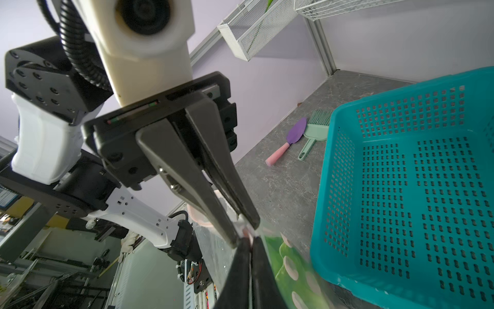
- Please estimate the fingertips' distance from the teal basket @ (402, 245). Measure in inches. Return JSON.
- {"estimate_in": 14}
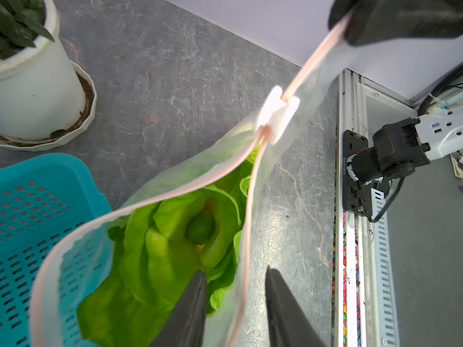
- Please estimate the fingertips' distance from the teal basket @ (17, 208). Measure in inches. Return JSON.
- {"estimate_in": 11}
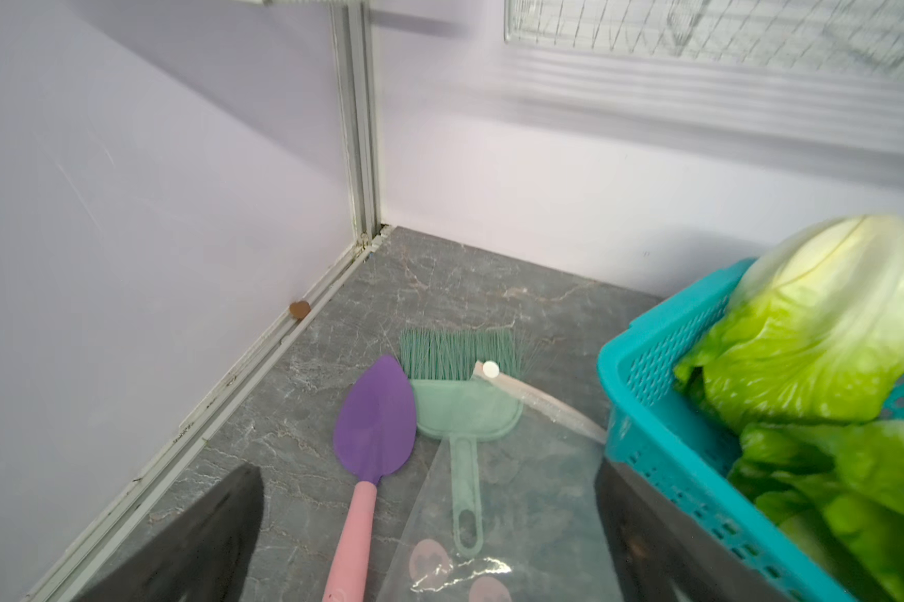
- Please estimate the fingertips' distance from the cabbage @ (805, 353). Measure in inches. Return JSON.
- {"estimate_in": 13}
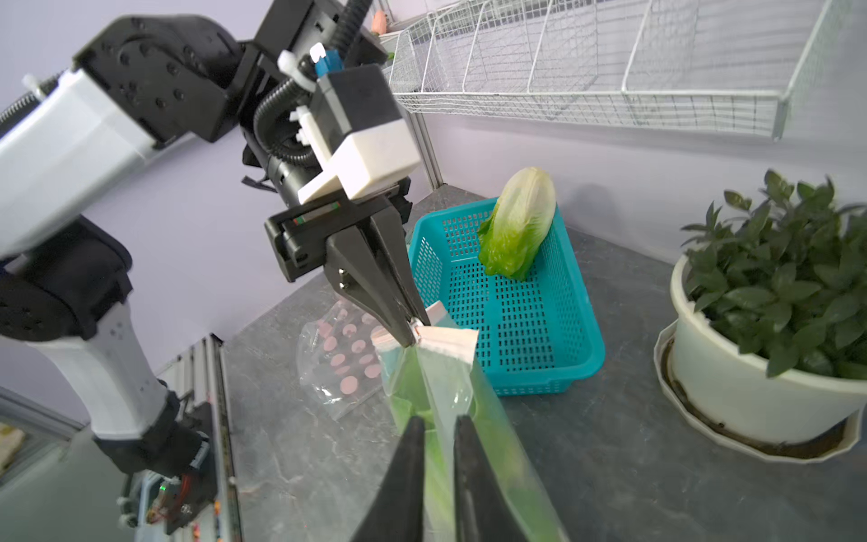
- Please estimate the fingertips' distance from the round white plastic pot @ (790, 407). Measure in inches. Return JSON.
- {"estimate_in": 14}
